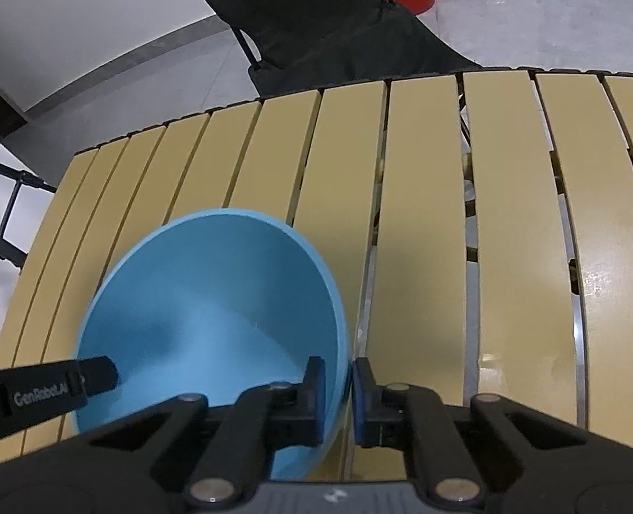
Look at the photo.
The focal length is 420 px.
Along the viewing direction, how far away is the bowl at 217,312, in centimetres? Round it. Maybe 21 cm.
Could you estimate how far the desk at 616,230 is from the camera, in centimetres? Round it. 19 cm or so.
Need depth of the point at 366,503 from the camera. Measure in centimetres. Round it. It's 5 cm away.
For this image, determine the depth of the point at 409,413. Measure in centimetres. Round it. The depth is 9 cm.
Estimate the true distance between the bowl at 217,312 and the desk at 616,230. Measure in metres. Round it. Best guess: 0.23 m.
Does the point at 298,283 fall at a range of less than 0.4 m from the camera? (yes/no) yes
